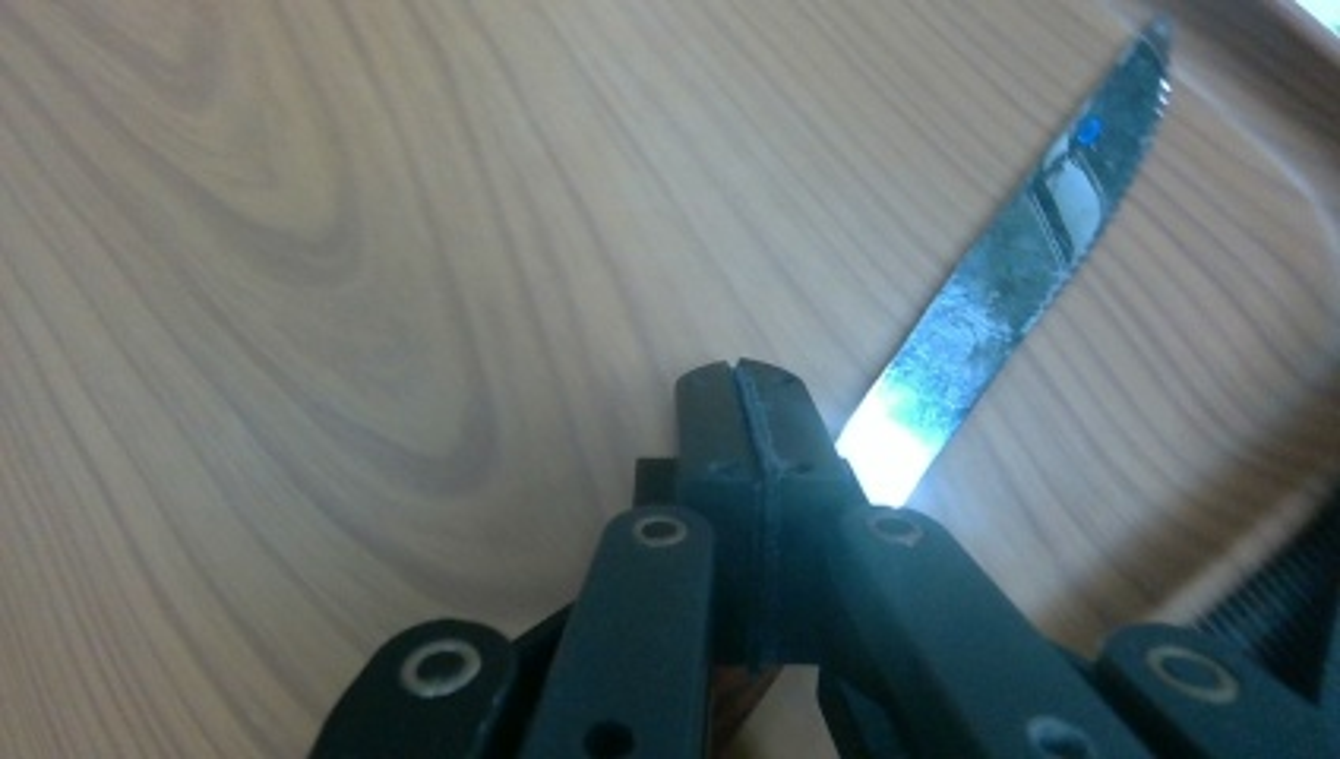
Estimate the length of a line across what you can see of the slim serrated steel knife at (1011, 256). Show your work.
Real size ≈ 1.5 cm
Edges: (983, 235), (1057, 290)
Size in pixels = √((1057 − 983)² + (290 − 235)²) = 92 px
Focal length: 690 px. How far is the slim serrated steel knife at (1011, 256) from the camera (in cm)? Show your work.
Depth = focal length × real size / size in pixels = 690 × 1.5 / 92 = 11.2 cm
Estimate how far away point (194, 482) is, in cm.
12.0
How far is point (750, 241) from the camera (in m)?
0.12
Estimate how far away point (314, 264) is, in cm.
12.4
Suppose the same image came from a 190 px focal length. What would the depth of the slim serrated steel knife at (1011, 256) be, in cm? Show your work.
Depth = focal length × real size / size in pixels = 190 × 1.5 / 92 = 3.1 cm
